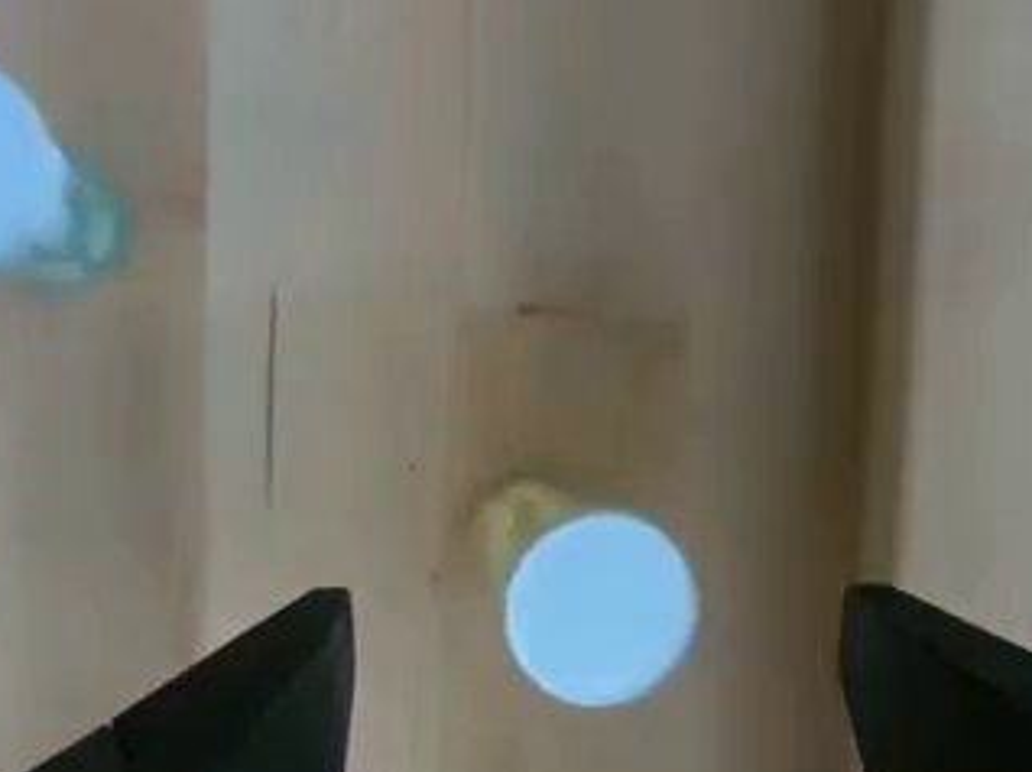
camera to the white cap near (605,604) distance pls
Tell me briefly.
From the lens, the white cap near (605,604) is about 0.129 m away.

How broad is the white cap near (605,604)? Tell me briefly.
The real-world width of the white cap near (605,604) is close to 0.024 m.

